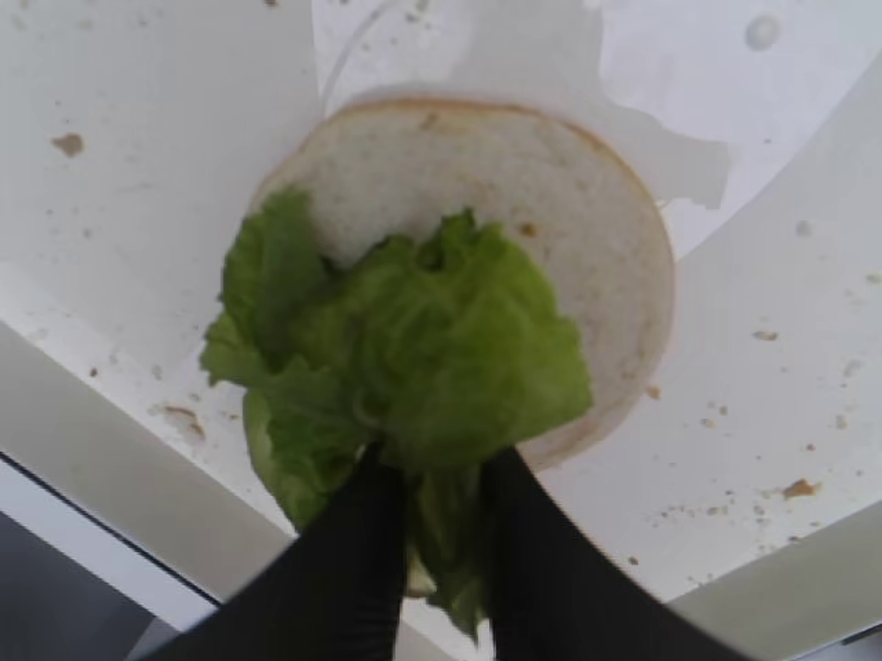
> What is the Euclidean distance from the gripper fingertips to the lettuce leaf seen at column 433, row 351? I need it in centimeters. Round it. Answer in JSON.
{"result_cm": 3}
